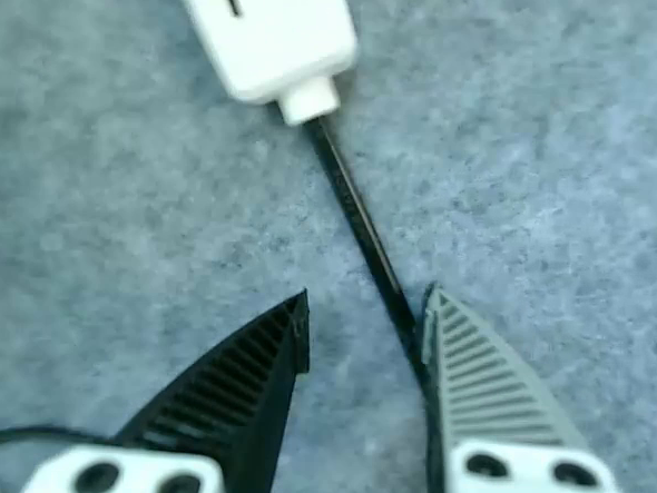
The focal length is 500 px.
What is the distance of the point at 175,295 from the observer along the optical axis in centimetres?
12.7

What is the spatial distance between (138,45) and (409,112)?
6.6 cm

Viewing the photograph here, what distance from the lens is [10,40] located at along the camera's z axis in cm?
12.4

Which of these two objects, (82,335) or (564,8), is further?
(82,335)

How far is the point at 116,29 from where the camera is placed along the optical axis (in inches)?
4.69

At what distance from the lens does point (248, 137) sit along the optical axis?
11.8 centimetres

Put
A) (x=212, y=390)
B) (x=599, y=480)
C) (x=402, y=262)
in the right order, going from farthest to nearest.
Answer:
(x=402, y=262) → (x=212, y=390) → (x=599, y=480)

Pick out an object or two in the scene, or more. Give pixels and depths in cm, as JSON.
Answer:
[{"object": "white outlet socket", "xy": [272, 33], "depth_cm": 9.5}]

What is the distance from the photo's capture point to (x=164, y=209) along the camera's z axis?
124 mm

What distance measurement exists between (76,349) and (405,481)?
0.091m

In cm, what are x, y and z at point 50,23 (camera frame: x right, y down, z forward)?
(-6.7, -5.4, 12.2)

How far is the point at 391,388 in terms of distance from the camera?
12.1cm

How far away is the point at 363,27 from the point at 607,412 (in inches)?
4.03

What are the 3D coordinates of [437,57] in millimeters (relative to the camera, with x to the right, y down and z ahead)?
(24, -41, 109)

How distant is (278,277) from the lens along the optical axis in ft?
0.399

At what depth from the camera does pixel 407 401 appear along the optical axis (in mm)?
121

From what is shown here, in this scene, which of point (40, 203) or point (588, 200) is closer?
point (588, 200)

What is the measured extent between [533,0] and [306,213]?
0.066 metres
